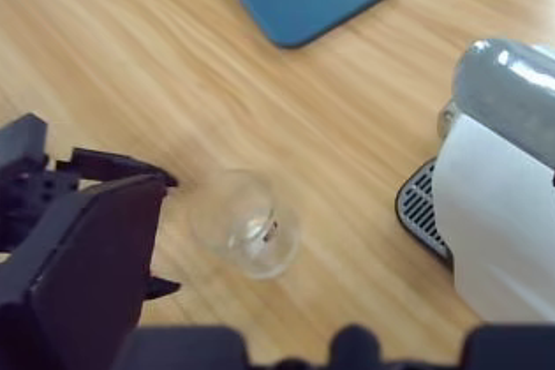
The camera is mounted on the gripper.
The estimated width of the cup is 3.1 inches.
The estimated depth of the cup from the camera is 19.8 inches.
